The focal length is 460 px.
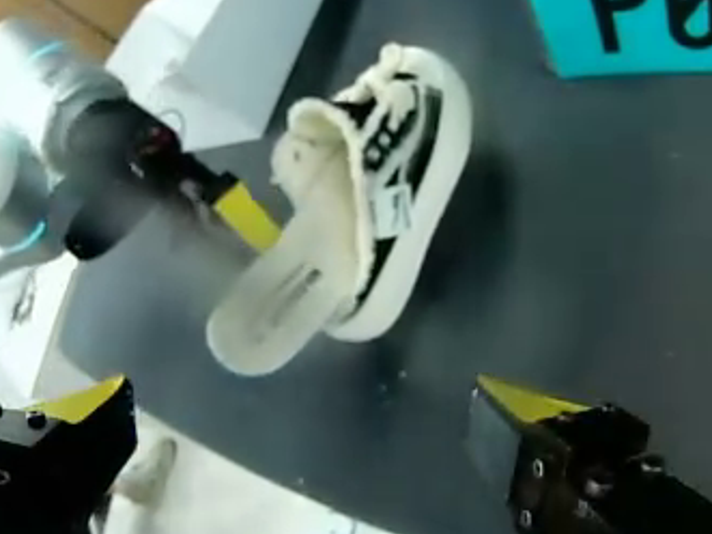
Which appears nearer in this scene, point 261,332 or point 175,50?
point 261,332

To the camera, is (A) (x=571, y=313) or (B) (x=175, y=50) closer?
(A) (x=571, y=313)

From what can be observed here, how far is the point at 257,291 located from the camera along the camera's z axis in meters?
0.281

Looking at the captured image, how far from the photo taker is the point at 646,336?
0.779 feet

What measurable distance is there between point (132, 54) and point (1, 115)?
49.3 cm

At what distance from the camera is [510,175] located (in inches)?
13.11

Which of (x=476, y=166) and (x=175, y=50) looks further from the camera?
(x=175, y=50)

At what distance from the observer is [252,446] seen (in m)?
0.367

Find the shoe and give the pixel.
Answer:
[360,205]

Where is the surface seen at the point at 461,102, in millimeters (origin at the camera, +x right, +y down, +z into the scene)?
(89, -133, 352)

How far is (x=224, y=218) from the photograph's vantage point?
0.275 meters

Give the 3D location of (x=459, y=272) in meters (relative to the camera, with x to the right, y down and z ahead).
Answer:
(0.076, 0.005, 0.329)

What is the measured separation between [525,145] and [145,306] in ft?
1.566

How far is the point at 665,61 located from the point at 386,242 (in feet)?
0.876

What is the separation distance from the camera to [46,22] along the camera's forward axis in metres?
1.118

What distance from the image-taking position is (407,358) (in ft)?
1.065

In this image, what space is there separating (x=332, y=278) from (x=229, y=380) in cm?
17.8

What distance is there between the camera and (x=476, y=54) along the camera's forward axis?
397mm
